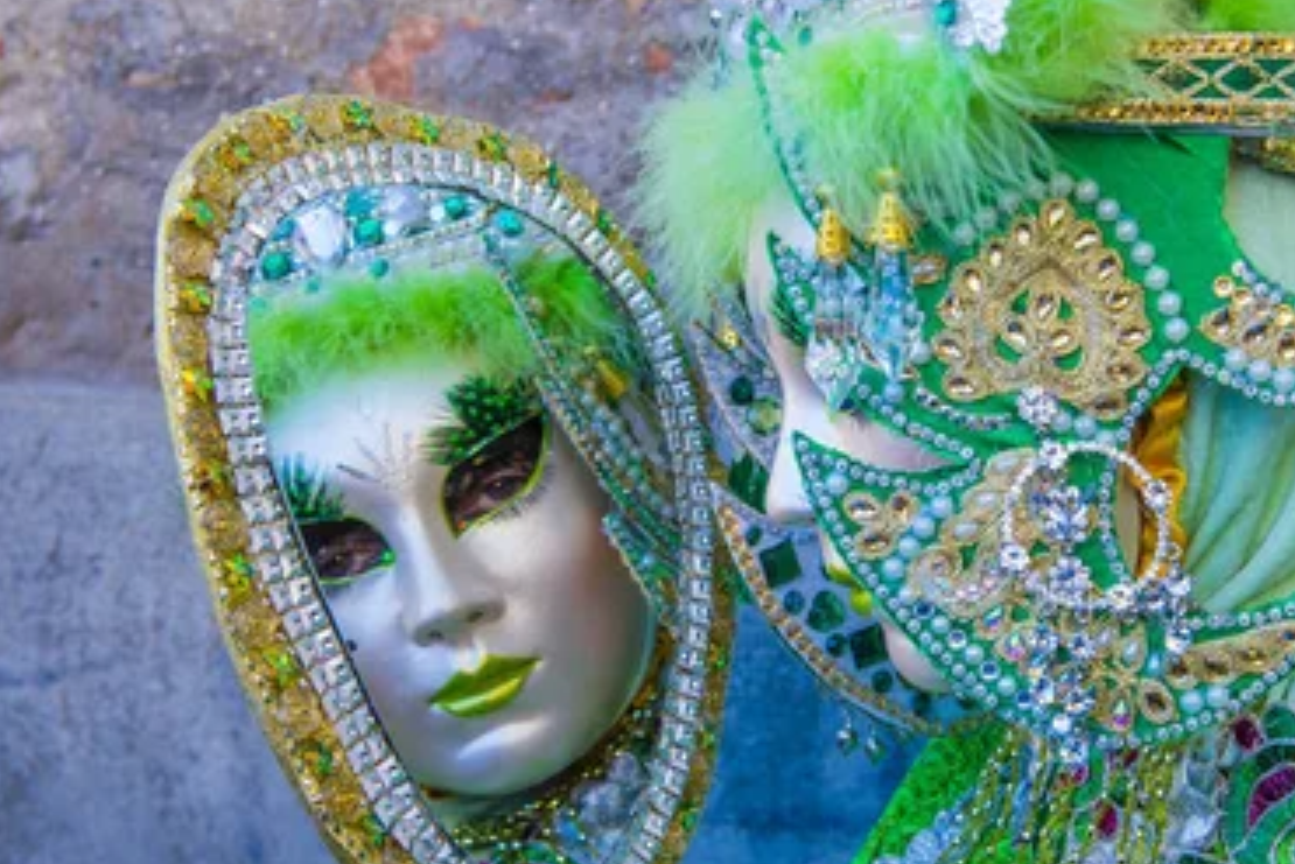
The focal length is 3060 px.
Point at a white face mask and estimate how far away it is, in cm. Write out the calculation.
Pixel: (824, 428)
Edges: (757, 218), (922, 690)
Span in the image = √((922 − 757)² + (690 − 218)²) = 500 px
True span ≈ 17.8 cm
Distance = focal length × true span / span in the image = 3060 × 17.8 / 500 = 108.9 cm
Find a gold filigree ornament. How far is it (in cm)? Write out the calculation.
Pixel: (1044, 316)
Edges: (939, 309), (1149, 323)
Span in the image = √((1149 − 939)² + (323 − 309)²) = 210 px
True span ≈ 7.2 cm
Distance = focal length × true span / span in the image = 3060 × 7.2 / 210 = 104.9 cm
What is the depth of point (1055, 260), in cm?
105.1
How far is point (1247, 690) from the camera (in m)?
1.075
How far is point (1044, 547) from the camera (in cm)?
105.9
